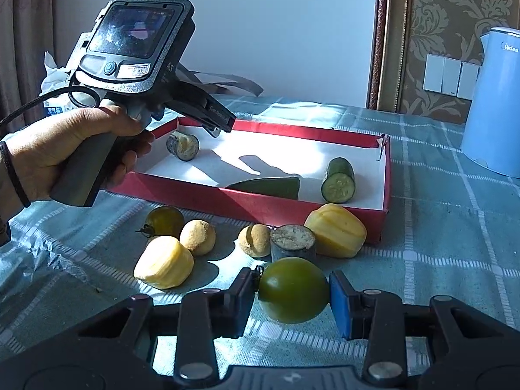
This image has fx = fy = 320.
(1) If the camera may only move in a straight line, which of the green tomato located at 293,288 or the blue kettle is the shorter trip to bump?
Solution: the green tomato
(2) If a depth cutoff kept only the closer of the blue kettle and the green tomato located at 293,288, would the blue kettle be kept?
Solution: no
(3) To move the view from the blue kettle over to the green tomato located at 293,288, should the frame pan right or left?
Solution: left
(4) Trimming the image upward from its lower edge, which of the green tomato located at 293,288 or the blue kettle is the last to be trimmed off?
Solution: the blue kettle
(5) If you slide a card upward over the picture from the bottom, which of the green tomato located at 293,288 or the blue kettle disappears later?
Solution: the blue kettle
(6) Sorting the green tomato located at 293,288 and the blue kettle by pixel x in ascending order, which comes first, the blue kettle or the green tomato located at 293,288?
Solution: the green tomato
